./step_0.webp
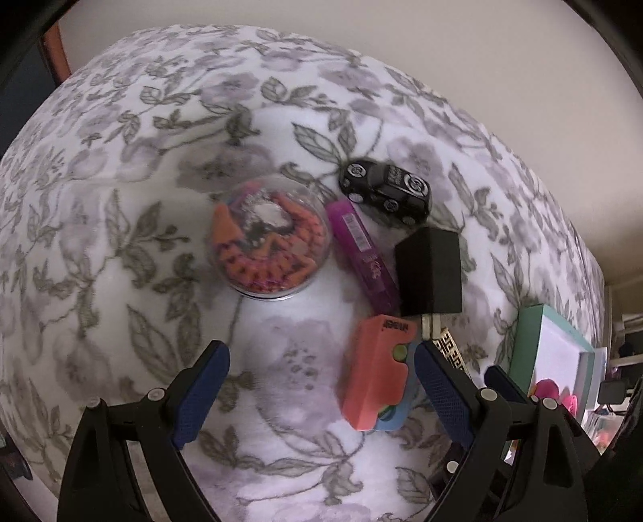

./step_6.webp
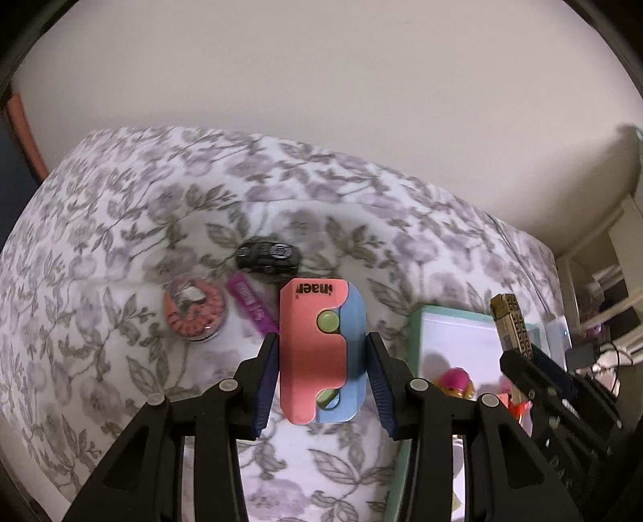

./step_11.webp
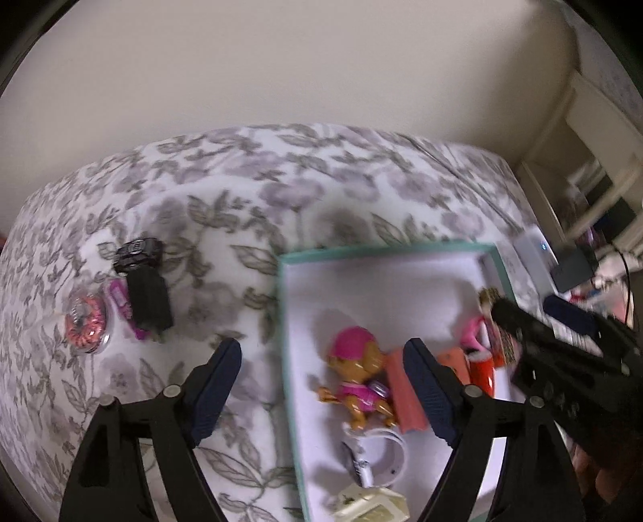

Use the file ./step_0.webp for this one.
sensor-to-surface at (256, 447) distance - 4.8 inches
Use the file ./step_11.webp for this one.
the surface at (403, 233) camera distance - 10.1 inches
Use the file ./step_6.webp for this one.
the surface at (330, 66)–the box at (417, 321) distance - 14.9 inches
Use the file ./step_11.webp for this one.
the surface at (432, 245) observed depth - 8.5 inches
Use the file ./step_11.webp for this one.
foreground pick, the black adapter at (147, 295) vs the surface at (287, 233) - The black adapter at (147, 295)
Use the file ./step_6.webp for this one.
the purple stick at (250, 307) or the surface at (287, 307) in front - The surface at (287, 307)
